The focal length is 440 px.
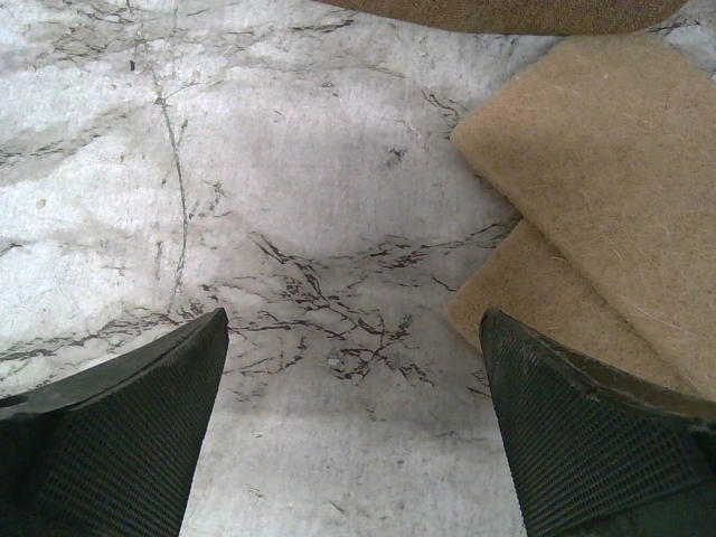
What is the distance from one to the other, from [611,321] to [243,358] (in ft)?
0.48

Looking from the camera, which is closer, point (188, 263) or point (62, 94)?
point (188, 263)

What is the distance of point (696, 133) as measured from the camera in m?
0.18

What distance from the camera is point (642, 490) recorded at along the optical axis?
6.5cm

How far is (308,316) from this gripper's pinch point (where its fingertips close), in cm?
3.7

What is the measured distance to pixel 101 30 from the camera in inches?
8.70

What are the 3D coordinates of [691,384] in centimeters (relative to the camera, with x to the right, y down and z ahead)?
(12.0, 4.1, 15.8)

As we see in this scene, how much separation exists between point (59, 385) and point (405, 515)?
12.8cm

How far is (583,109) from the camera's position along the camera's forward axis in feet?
0.60

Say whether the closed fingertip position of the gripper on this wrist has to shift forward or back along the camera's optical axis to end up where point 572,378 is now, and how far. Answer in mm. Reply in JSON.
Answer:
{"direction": "back", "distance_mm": 61}

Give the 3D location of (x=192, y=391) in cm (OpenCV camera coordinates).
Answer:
(-4.5, 3.2, 11.8)

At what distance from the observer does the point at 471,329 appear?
17.3 centimetres

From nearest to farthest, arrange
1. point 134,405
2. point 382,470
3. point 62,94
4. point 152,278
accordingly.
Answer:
point 134,405, point 382,470, point 152,278, point 62,94

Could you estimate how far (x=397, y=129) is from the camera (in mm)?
201

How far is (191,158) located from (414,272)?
114 millimetres

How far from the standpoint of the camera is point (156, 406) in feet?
0.32

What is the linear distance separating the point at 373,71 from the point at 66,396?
0.610 ft

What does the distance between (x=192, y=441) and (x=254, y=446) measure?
5.7 cm

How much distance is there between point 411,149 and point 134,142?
0.424 ft

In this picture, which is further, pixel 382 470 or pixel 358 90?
pixel 358 90

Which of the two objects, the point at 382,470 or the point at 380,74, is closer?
the point at 382,470

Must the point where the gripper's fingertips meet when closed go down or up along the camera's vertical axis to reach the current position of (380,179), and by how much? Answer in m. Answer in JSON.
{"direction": "up", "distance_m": 0.059}

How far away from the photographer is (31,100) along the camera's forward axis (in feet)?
0.70

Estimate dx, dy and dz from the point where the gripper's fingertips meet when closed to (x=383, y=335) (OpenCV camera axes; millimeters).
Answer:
(15, 8, 30)

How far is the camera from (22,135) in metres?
0.21

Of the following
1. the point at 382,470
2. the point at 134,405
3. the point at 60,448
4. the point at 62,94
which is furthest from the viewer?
the point at 62,94

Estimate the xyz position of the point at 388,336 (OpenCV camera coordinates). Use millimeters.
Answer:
(11, 26, 179)
